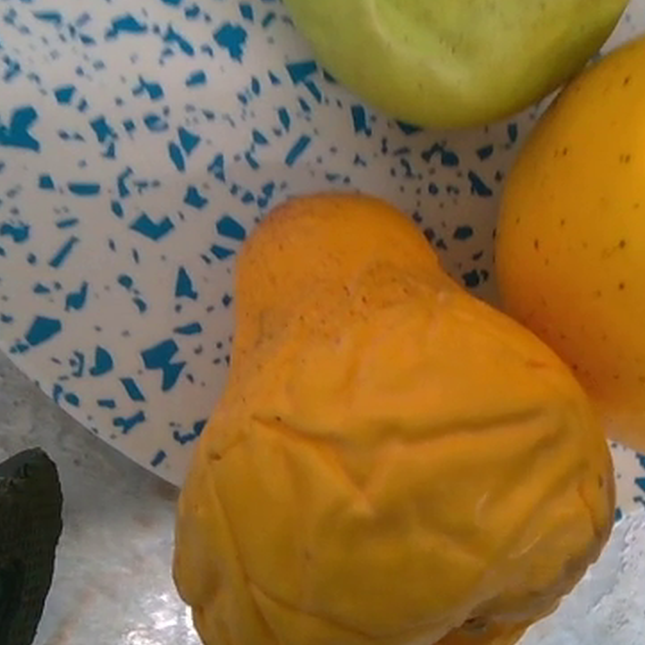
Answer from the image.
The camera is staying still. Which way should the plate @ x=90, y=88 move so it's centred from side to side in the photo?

right

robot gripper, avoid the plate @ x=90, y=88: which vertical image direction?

down

